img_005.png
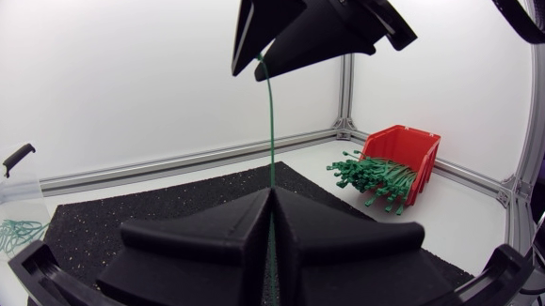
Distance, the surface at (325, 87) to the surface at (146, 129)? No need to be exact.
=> It's about 62 cm.
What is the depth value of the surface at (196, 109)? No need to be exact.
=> I'd estimate 55 cm.
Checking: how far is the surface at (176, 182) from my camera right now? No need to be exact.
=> Roughly 49 cm.
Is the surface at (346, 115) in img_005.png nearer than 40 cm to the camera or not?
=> No.
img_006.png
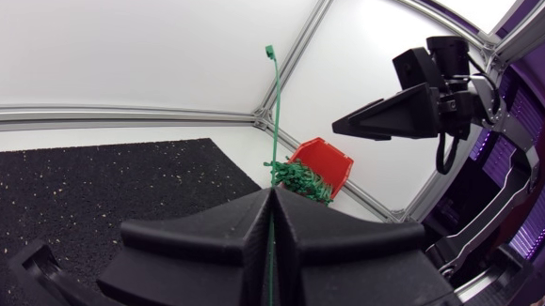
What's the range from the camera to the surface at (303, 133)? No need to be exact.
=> I'd estimate 84 cm.
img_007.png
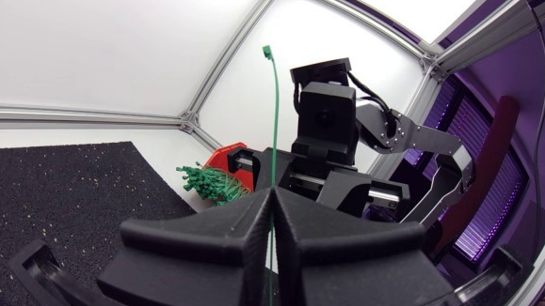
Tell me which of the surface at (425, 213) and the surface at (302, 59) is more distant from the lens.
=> The surface at (302, 59) is the farther one.
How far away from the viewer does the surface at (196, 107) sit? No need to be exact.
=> The surface at (196, 107) sits about 83 cm away.
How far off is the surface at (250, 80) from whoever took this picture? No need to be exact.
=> Depth: 79 cm.
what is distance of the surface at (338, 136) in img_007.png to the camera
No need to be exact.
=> 17 cm from the camera.
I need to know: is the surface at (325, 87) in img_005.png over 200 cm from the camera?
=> No.
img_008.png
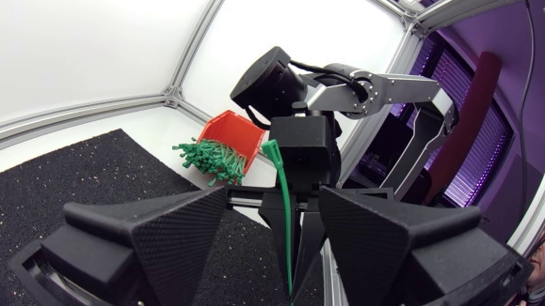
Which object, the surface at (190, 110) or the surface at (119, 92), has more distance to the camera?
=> That's the surface at (190, 110).
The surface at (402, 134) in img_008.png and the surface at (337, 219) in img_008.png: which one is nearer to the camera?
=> The surface at (337, 219) in img_008.png, it seems.
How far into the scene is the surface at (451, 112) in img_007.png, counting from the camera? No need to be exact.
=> Roughly 190 cm.
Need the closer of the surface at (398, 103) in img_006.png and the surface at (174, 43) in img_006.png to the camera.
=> Should be the surface at (398, 103) in img_006.png.
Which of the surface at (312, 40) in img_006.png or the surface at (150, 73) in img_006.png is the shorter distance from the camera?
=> The surface at (150, 73) in img_006.png is closer.
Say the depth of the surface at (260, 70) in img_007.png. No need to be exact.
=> Estimated at 78 cm.
